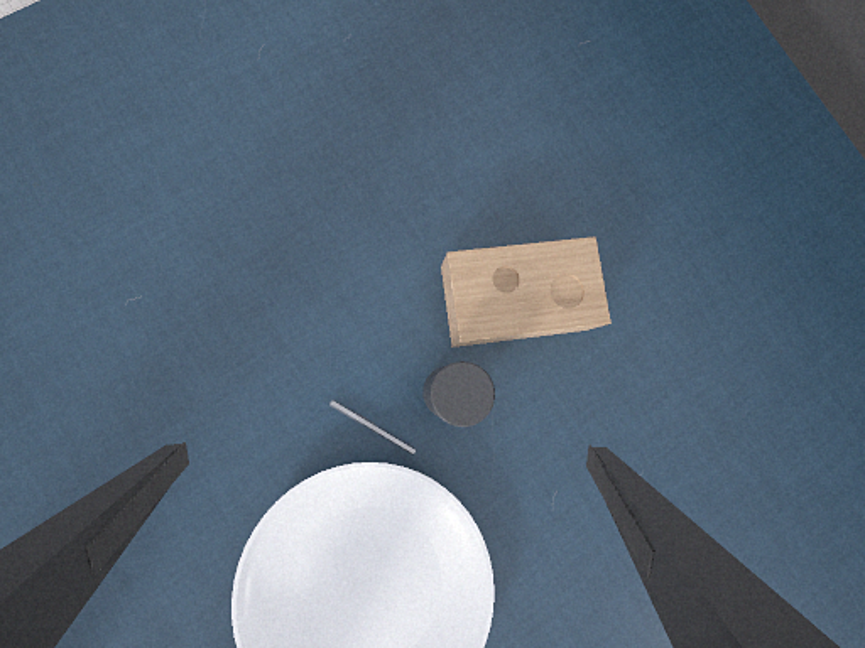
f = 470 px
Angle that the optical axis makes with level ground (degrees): 81
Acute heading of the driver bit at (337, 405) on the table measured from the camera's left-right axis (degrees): 31
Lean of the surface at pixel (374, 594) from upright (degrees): 90
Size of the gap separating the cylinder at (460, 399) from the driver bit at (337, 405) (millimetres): 24
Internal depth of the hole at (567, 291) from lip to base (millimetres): 3
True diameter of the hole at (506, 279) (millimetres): 17
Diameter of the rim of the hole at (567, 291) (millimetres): 21
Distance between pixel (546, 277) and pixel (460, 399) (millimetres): 95
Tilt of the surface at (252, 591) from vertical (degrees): 57
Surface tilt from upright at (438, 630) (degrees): 70
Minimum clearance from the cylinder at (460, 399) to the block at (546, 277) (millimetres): 12
